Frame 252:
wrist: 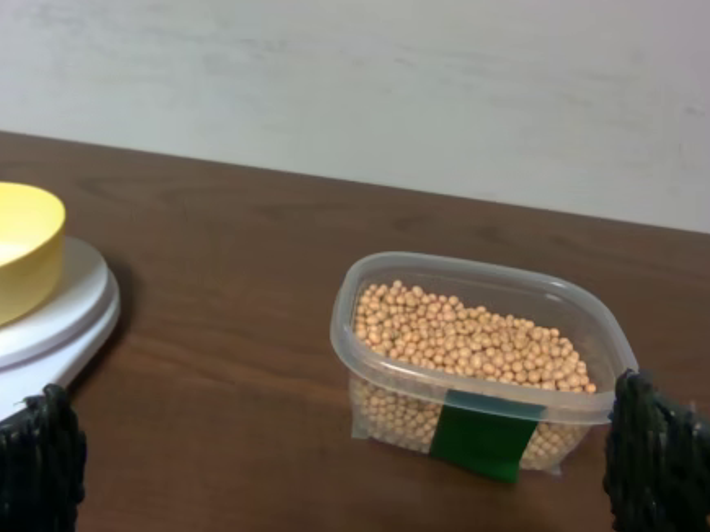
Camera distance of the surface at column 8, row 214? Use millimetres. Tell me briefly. Close to 340 millimeters.
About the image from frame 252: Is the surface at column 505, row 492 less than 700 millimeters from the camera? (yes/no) Yes
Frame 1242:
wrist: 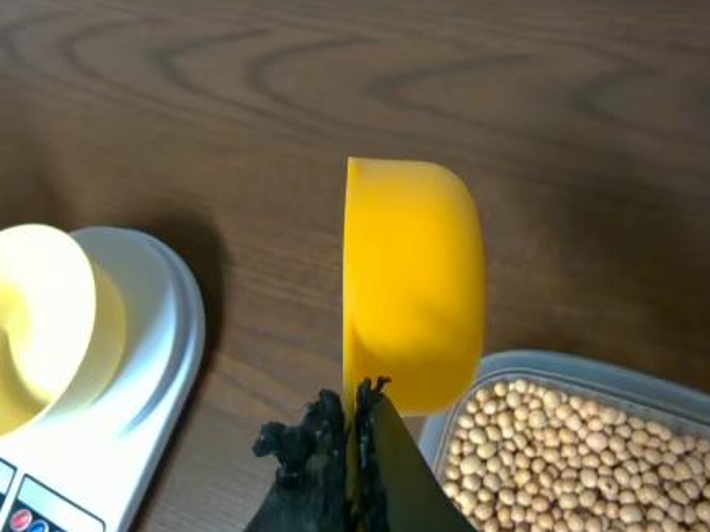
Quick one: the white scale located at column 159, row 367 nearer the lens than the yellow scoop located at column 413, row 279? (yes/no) No
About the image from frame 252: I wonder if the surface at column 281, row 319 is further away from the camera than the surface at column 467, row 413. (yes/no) Yes
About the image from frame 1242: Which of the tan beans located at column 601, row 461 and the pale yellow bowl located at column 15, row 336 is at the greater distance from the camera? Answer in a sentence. It's the pale yellow bowl.
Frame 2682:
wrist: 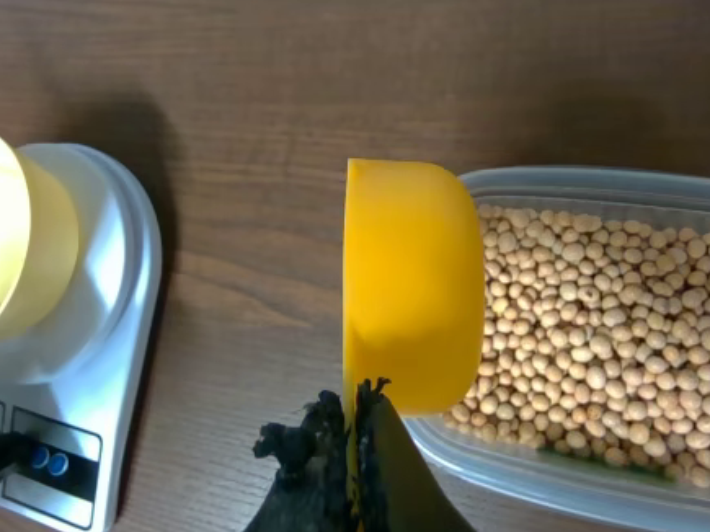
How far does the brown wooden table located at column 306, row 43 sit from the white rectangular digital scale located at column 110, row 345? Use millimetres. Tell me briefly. About 209 millimeters, straight-line.
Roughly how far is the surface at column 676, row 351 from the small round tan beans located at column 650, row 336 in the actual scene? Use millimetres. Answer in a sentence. I'd say 10 millimeters.
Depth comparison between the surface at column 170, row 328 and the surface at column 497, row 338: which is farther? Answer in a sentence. The surface at column 170, row 328 is the farther one.
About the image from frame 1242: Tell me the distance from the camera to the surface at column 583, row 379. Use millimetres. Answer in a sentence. Its depth is about 227 millimeters.
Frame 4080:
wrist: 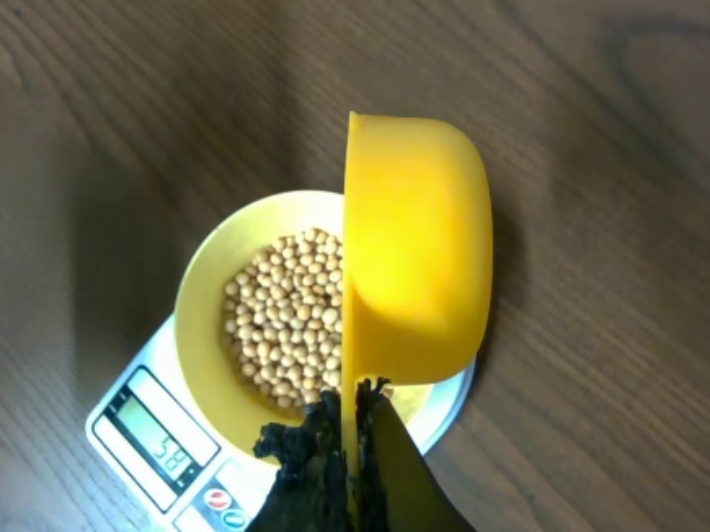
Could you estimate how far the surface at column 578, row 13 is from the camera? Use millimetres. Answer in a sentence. The camera is 304 millimeters from the surface at column 578, row 13.
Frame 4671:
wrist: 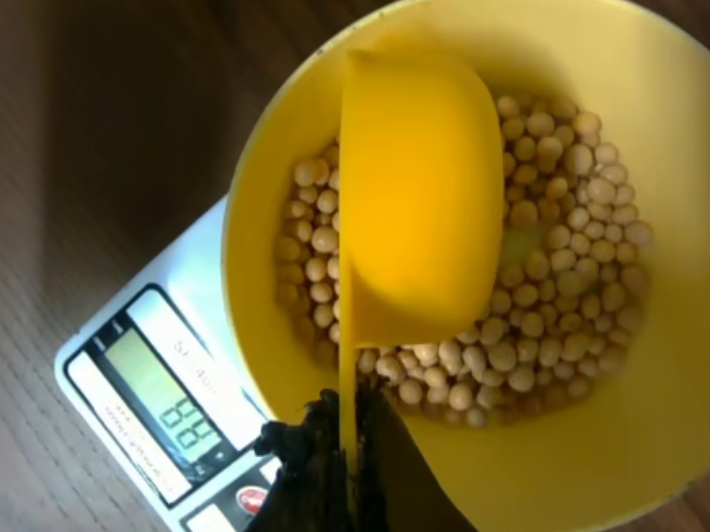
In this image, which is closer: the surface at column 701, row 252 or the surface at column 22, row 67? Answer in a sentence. Pretty sure it's the surface at column 701, row 252.
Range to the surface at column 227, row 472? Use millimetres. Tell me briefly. 190 millimeters, roughly.
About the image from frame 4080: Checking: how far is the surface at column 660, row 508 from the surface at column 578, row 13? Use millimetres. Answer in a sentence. I get 271 millimeters.
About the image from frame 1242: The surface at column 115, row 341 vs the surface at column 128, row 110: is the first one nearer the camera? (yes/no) Yes
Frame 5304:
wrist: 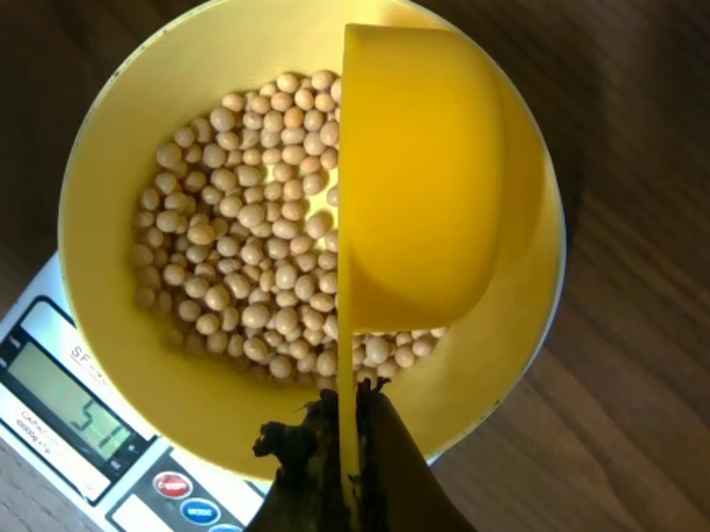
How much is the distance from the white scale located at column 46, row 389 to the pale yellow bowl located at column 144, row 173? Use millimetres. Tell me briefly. 100 millimeters or so.
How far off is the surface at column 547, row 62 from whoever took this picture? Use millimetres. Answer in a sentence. The camera is 200 millimeters from the surface at column 547, row 62.
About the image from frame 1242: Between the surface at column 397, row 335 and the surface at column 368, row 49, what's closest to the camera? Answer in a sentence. The surface at column 397, row 335 is closer to the camera.
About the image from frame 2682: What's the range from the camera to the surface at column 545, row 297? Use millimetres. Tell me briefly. Roughly 214 millimeters from the viewpoint.
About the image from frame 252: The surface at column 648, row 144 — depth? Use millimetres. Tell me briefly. Around 555 millimeters.
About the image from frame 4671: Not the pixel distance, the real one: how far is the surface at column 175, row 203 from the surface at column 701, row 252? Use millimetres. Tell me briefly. Straight line: 173 millimeters.
